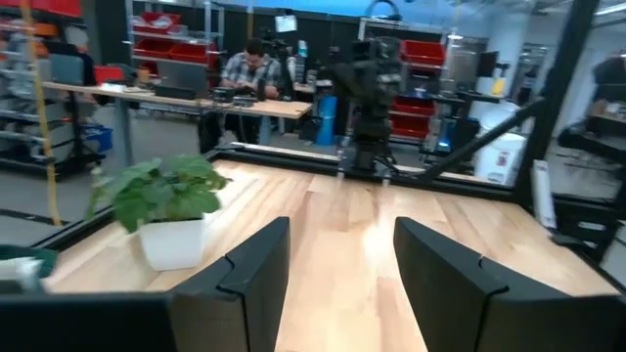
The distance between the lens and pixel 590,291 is 0.43 m.
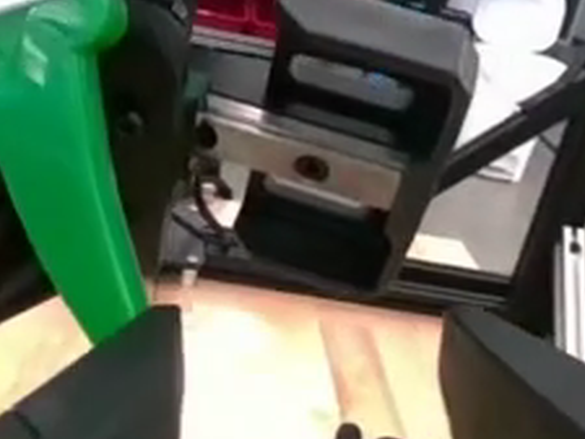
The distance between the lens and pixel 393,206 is 0.15 m.
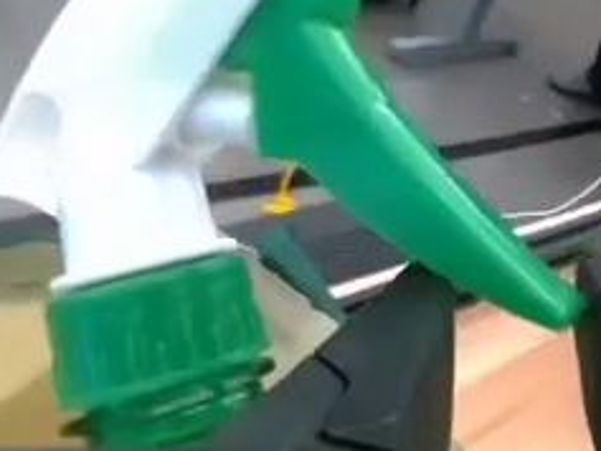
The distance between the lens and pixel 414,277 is 0.10 m.
